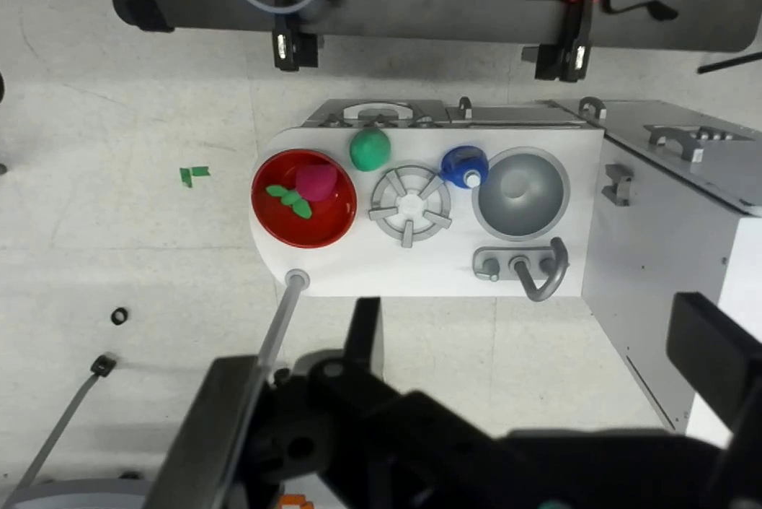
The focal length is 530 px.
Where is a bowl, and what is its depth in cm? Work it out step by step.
Position in the image: (289, 230)
Edges: (251, 199), (356, 199)
Size in pixels = 356 - 251 = 105 px
Actual size ≈ 15.8 cm
Depth = focal length × actual size / size in pixels = 530 × 15.8 / 105 = 79.8 cm
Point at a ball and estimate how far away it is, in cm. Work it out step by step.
Position in the image: (370, 149)
Edges: (368, 128), (372, 170)
Size in pixels = √((372 - 368)² + (170 - 128)²) = 42 px
Actual size ≈ 6.3 cm
Depth = focal length × actual size / size in pixels = 530 × 6.3 / 42 = 79.5 cm
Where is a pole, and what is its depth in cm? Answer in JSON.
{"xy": [283, 312], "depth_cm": 83.7}
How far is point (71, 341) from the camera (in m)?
1.472
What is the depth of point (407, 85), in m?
1.229
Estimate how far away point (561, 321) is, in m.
1.472
